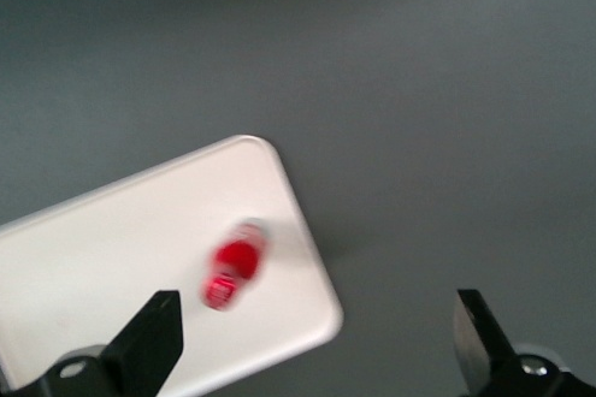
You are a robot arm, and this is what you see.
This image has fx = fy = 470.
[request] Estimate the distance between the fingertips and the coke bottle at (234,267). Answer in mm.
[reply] 326 mm away.
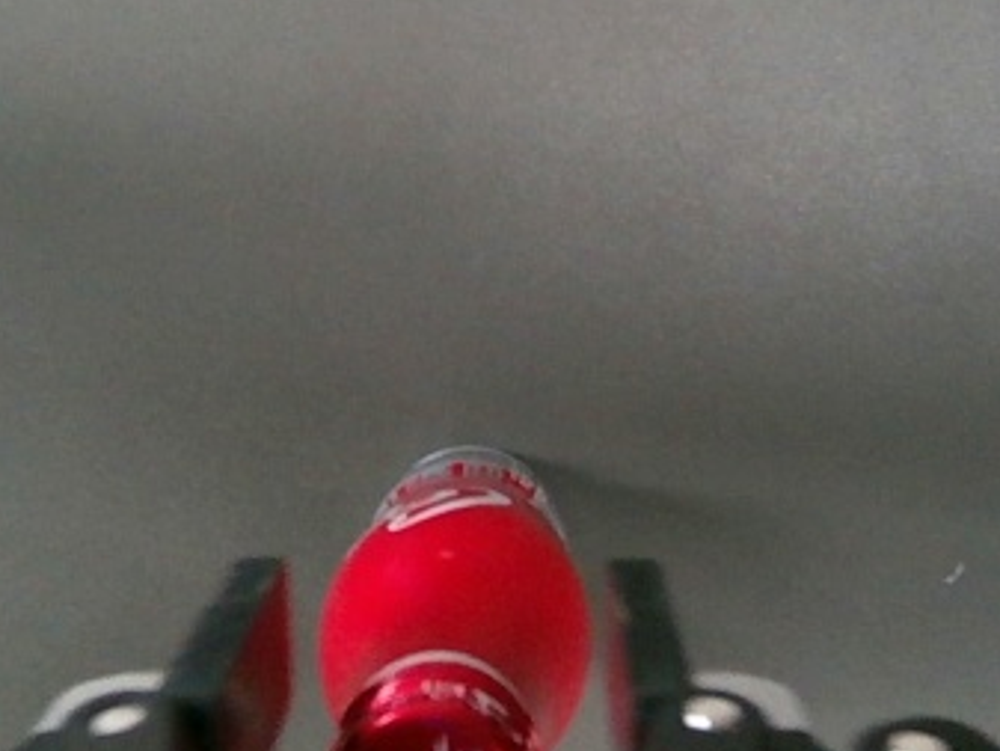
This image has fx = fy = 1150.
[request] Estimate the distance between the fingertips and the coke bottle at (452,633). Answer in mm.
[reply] 21 mm away.
